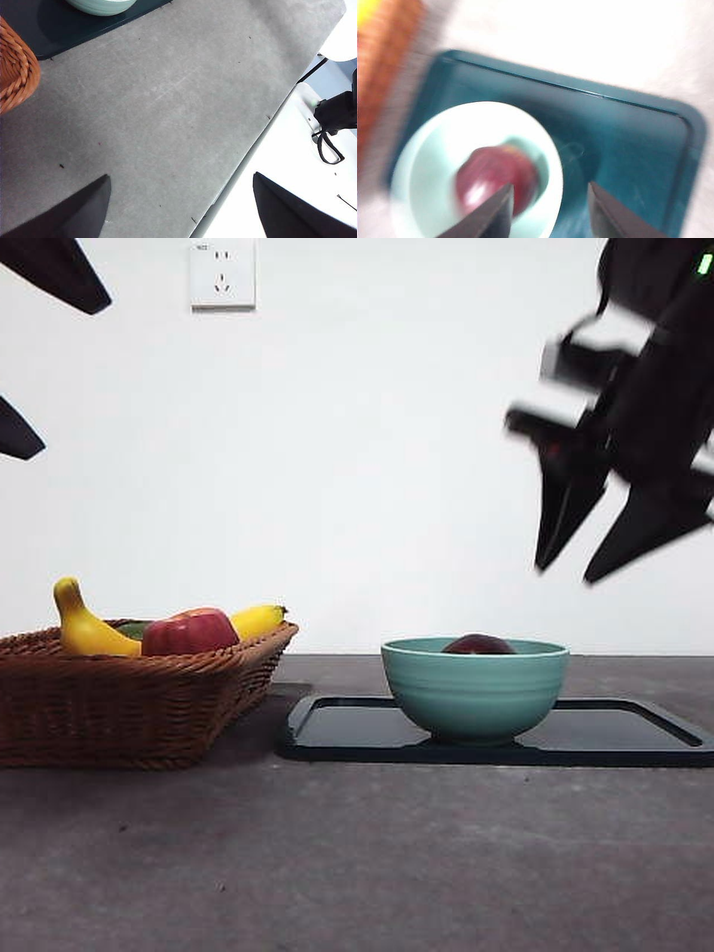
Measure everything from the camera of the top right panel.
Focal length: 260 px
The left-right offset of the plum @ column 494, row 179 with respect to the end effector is 3.8 cm left.
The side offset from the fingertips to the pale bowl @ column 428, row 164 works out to 9.6 cm left.
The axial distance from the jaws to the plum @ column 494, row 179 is 4.9 cm.
